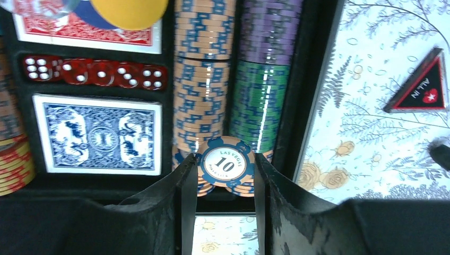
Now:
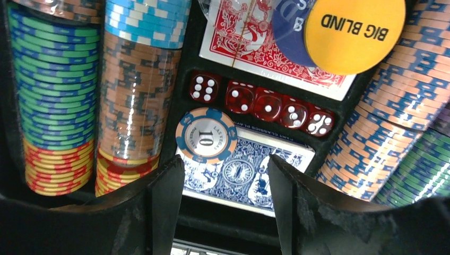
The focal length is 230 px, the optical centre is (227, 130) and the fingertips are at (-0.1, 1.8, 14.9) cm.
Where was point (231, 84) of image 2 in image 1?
[62, 60]
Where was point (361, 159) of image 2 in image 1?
[184, 97]
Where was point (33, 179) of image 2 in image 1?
out of view
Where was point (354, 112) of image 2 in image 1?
[174, 61]
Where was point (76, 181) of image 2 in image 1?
out of view
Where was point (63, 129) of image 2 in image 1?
out of view
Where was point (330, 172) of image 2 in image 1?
[174, 117]
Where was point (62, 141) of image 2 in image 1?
out of view
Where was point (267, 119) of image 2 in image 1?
[105, 84]
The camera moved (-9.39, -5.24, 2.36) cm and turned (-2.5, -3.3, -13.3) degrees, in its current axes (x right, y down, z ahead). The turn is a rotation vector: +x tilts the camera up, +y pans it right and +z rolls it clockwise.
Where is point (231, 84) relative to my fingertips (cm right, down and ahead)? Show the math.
Match in image 1: (62, 60)
Lens distortion: small
Without the rotation = (62, 60) rotated by (2.5, 3.3, 13.3) degrees = (99, 18)
Disparity in x = 99 - 231 = -132 px
Pixels from centre = 99 - 227 = -128 px
Depth = (focal length × move right - pixels from centre × move ahead) / disparity = (230 × (-9.39) - (-128) × 2.36) / (-132) = (-2159.7 - (-302.08)) / (-132) = -1857.62 / (-132) = 14.1 cm
Right of the camera = (x - centre x) × depth / focal length = (231 - 227) × 14.1 / 230 = 0.2 cm
Down from the camera = (y - centre y) × depth / focal length = (84 - 130) × 14.1 / 230 = -2.8 cm
Offset = (right, down, depth) - fingertips = (0.2, -2.8, 14.1) - (-0.1, 1.8, 14.9) = (0.3, -4.6, -0.8) cm
Between the fingers? no
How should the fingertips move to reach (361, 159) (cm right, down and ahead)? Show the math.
Match in image 1: (184, 97)
Lens distortion: small
Without the rotation = (184, 97) rotated by (2.5, 3.3, 13.3) degrees = (207, 80)
Disparity in x = 207 - 361 = -154 px
Pixels from centre = 207 - 227 = -20 px
Depth = (focal length × move right - pixels from centre × move ahead) / disparity = (230 × (-9.39) - (-20) × 2.36) / (-154) = (-2159.7 - (-47.2)) / (-154) = -2112.5 / (-154) = 13.7 cm
Right of the camera = (x - centre x) × depth / focal length = (361 - 227) × 13.7 / 230 = 8.0 cm
Down from the camera = (y - centre y) × depth / focal length = (159 - 130) × 13.7 / 230 = 1.7 cm
Offset = (right, down, depth) - fingertips = (8.0, 1.7, 13.7) - (-0.1, 1.8, 14.9) = (8.1, -0.1, -1.2) cm
Between the fingers? no
